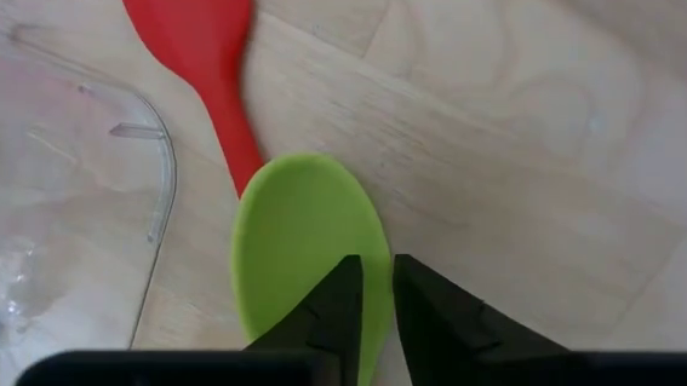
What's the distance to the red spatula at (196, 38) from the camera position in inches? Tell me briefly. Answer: Depth: 4.9 inches.
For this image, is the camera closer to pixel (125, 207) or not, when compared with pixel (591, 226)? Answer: nope
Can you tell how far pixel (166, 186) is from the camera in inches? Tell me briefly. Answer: I'd estimate 5.4 inches.
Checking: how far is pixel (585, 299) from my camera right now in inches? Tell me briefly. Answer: Depth: 4.4 inches.
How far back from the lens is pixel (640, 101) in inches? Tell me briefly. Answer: Estimated at 4.1 inches.
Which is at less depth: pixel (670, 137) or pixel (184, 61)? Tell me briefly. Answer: Pixel (670, 137).
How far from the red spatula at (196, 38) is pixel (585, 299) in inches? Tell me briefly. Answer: About 5.6 inches, straight-line.
